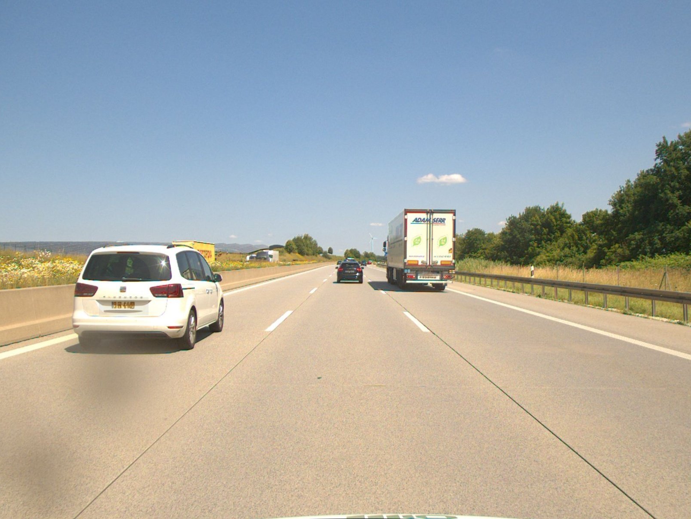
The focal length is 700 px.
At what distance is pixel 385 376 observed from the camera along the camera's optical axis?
30.3 feet

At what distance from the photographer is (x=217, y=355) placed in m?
11.0

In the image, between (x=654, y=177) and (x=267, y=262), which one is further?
(x=654, y=177)

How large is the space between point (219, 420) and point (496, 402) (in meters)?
2.95

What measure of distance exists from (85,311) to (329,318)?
9799 millimetres

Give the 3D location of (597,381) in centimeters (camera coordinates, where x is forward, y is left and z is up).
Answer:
(892, -325, -150)

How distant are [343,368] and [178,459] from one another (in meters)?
4.48

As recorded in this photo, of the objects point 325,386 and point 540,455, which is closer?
point 540,455

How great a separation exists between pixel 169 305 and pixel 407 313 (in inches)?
423

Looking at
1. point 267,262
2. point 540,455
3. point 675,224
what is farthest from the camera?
point 675,224

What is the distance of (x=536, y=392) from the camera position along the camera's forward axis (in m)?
8.15

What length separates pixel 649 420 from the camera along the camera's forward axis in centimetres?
674

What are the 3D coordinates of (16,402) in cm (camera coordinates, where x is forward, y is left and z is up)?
(742, 345, -142)

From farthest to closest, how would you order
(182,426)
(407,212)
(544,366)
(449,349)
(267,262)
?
1. (267,262)
2. (407,212)
3. (449,349)
4. (544,366)
5. (182,426)

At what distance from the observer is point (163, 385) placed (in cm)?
839

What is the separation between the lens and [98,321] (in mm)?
8520

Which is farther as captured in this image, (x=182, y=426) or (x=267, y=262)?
(x=267, y=262)

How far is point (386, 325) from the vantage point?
1612 centimetres

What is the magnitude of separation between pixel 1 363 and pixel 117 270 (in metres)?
2.84

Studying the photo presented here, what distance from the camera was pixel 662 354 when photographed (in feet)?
37.9

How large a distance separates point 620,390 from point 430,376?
2372 millimetres

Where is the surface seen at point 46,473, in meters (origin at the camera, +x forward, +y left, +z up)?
(4.96, 2.10, -1.43)

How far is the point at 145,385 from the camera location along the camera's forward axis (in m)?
8.41
